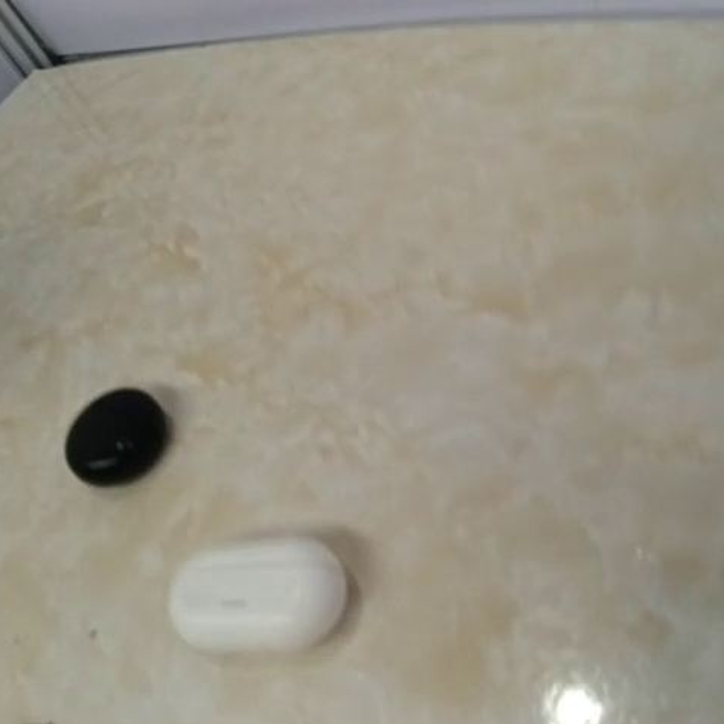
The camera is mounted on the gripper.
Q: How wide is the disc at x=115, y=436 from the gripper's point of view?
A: Roughly 4.7cm
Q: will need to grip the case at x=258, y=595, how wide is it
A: Roughly 3.8cm
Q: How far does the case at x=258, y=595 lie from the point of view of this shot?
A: Roughly 25.0cm
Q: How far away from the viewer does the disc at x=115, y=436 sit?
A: Roughly 32.8cm
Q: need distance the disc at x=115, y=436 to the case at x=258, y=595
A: Roughly 11.9cm
